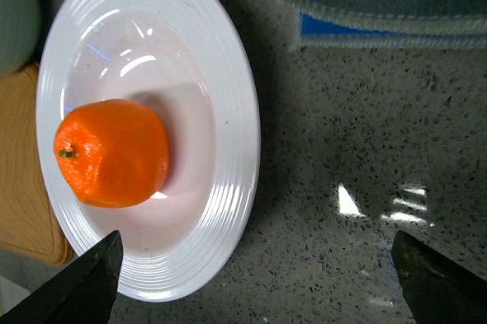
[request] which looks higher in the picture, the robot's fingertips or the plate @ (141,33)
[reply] The plate @ (141,33) is higher in the picture.
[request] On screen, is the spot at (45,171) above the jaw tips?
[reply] Yes.
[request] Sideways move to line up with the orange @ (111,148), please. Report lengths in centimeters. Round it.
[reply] My estimate is 7cm left.
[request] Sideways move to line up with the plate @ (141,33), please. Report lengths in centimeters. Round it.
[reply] My estimate is 6cm left.
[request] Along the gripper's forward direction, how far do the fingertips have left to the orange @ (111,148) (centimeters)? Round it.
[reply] Close to 9cm.
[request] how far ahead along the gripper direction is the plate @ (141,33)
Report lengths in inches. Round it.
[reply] Roughly 6in.
